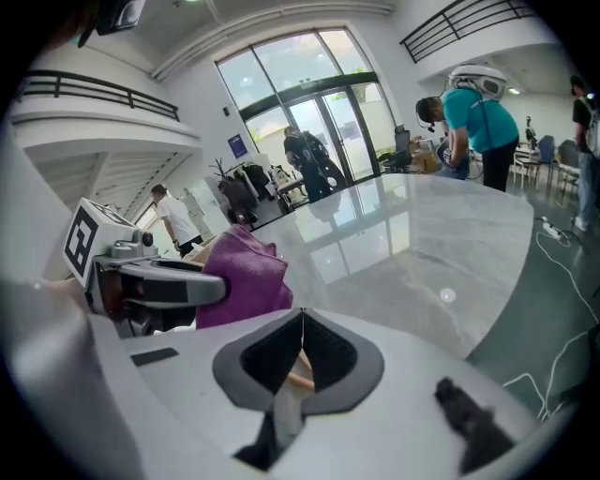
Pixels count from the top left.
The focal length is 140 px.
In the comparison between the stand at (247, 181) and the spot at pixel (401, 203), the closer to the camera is the spot at pixel (401, 203).
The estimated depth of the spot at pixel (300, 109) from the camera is 260 cm.
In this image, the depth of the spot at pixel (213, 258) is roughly 12 cm.
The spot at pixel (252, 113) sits 248 cm from the camera.
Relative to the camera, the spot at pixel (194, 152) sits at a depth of 240 cm.
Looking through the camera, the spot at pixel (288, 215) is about 68 cm away.
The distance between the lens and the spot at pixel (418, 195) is 34 cm.
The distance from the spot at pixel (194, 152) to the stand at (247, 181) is 156 cm.
